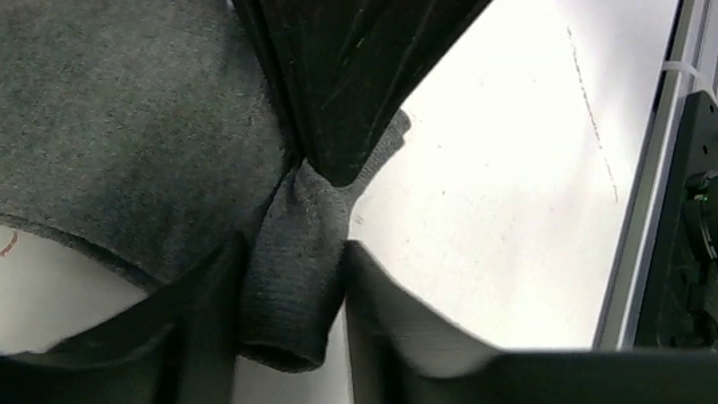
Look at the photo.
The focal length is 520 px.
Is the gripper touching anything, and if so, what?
Yes, dark grey fabric

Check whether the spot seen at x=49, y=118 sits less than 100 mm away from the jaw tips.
Yes

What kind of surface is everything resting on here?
A white, slightly marked tabletop

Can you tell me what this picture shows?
A piece of dark grey fabric lies on a scuffed white surface, with part of it bunched up near black gripper parts and a metal rail off to the right.

